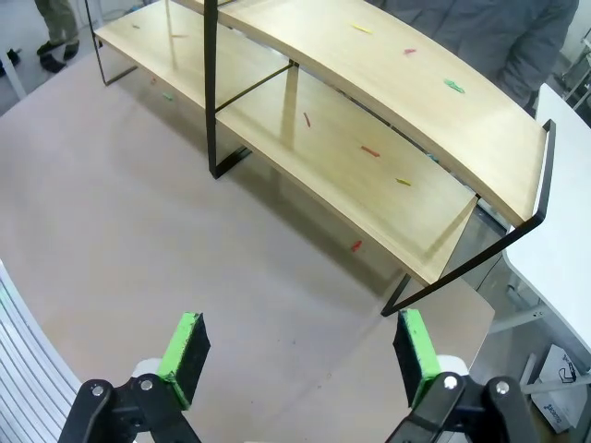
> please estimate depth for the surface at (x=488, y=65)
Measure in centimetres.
Approx. 61.2 cm.
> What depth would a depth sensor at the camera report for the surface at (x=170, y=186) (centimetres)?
Approx. 59.0 cm.
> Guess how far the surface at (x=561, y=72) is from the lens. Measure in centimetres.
Approx. 229.2 cm.
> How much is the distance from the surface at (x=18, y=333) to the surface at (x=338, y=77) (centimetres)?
Approx. 63.0 cm.
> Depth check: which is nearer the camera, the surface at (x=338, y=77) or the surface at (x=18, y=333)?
The surface at (x=338, y=77).
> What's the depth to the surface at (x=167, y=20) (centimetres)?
Approx. 58.3 cm.
